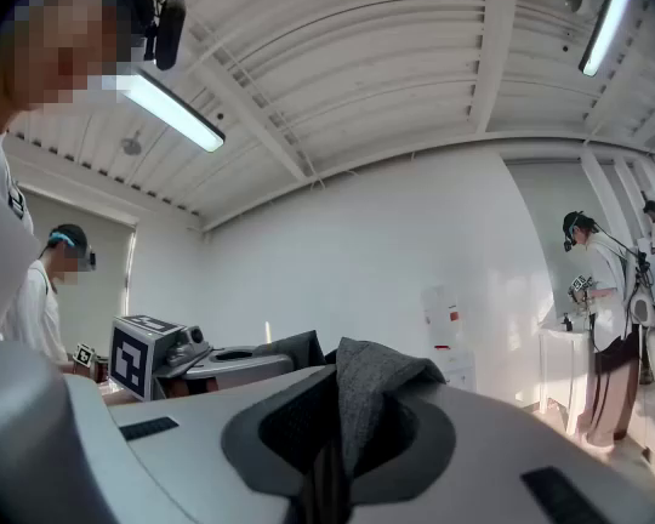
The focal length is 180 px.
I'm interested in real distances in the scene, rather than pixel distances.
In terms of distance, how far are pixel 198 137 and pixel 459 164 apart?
2.271 meters

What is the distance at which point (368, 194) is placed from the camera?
1767 millimetres

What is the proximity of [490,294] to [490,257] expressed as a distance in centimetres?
31.0

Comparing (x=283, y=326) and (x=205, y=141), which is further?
(x=283, y=326)

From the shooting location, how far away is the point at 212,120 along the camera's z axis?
1.219m

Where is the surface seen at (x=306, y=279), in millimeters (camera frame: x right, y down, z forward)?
(-214, 175, 1822)

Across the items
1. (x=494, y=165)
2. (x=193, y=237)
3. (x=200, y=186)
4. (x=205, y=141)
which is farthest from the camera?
(x=193, y=237)

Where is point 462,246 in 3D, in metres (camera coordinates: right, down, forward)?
(1.142, -0.142, 1.316)

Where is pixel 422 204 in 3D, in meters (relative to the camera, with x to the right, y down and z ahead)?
(0.873, -0.546, 1.529)

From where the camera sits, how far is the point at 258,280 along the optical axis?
2.053 metres

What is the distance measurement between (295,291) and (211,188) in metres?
1.654

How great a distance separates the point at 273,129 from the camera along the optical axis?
4.560 feet

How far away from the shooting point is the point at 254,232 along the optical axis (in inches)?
88.81

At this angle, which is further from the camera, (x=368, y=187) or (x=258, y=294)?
(x=258, y=294)

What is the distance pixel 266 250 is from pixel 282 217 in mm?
426

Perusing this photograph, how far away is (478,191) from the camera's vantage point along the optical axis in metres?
1.341

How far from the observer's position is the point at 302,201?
2062mm

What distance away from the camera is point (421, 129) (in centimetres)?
147.7

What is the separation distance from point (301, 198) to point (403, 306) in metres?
1.600

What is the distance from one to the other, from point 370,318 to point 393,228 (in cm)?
83.4

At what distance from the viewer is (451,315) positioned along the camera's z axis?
1033 mm

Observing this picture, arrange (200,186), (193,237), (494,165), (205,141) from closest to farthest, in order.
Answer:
(205,141)
(494,165)
(200,186)
(193,237)
